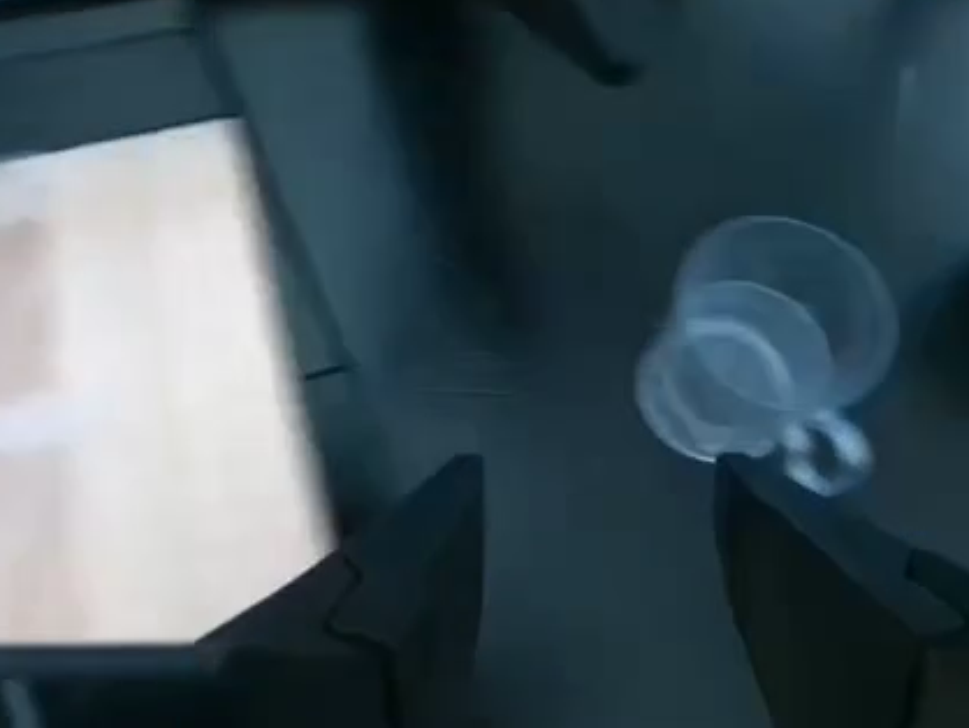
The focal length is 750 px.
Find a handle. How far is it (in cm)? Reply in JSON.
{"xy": [824, 450], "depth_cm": 32.5}
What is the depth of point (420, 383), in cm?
32.6
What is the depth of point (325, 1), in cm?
39.6
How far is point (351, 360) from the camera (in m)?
0.33
